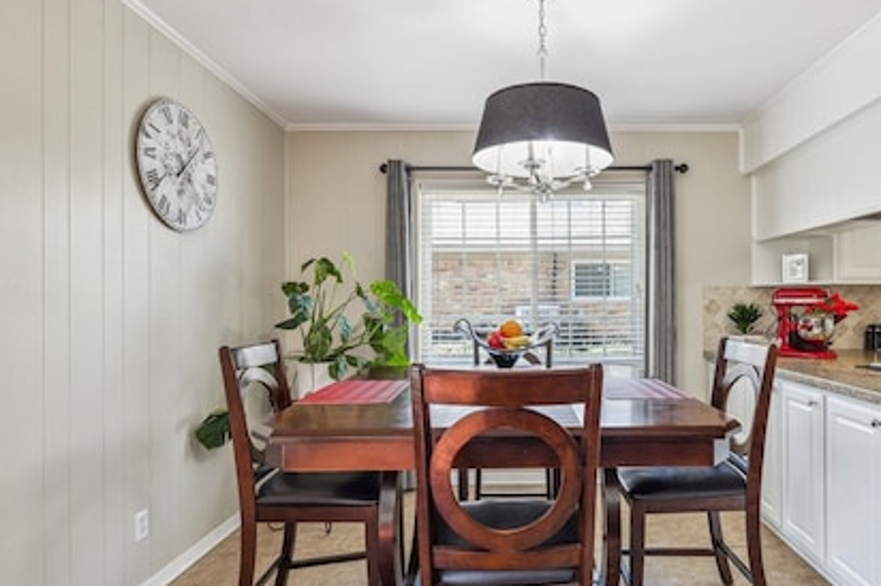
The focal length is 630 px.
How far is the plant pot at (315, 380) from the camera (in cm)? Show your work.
Edges: (291, 381), (335, 381)
True size ≈ 26.2 cm
Size in pixels = 335 − 291 = 44 px
Distance = focal length × true size / size in pixels = 630 × 26.2 / 44 = 375.1 cm
